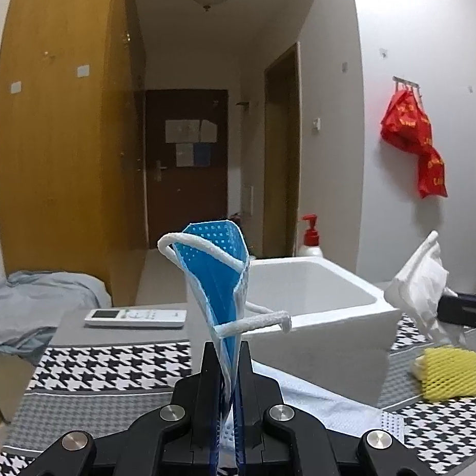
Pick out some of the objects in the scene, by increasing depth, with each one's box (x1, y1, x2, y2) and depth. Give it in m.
1. white face mask: [158, 220, 291, 417]; 0.085 m
2. white plastic basin: [187, 257, 401, 405]; 0.241 m
3. gray cloth: [4, 390, 172, 453]; 0.313 m
4. white remote control: [85, 308, 187, 328]; 0.561 m
5. red plastic bag: [381, 87, 447, 198]; 1.257 m
6. brown door: [262, 45, 300, 258]; 2.877 m
7. brown door: [145, 89, 228, 248]; 3.684 m

